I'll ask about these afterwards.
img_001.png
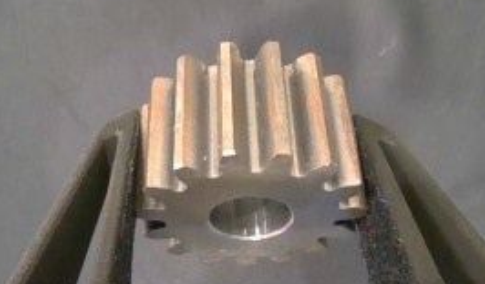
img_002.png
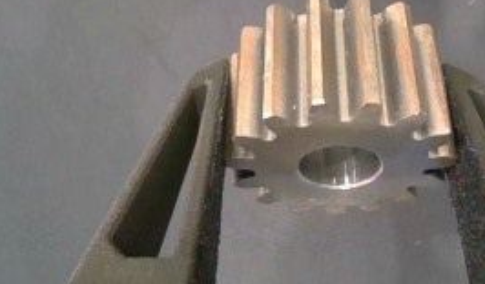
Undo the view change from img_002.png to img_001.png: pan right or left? Left.
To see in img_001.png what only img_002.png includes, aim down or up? Down.
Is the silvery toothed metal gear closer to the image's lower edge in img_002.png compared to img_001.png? No.
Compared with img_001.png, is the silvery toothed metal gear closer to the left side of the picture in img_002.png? No.
